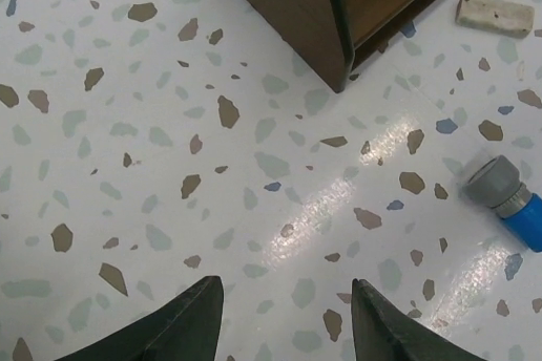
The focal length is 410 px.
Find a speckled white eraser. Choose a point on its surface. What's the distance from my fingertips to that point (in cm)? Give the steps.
Where the fingertips would meet: pixel (285, 287), depth ≈ 14.8 cm
Speckled white eraser: pixel (503, 17), depth ≈ 29.7 cm
Forward = object depth − fingertip depth = 29.7 − 14.8 = 14.9 cm
Right of the fingertips ≈ 15.2 cm
Down from the fingertips ≈ -17.3 cm
Straight-line distance = √(forward² + right² + down²) = √(14.9² + 15.2² + (-17.3)²) = 27.4 cm
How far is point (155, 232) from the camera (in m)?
0.27
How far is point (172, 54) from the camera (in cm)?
29.6
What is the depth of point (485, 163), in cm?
28.9
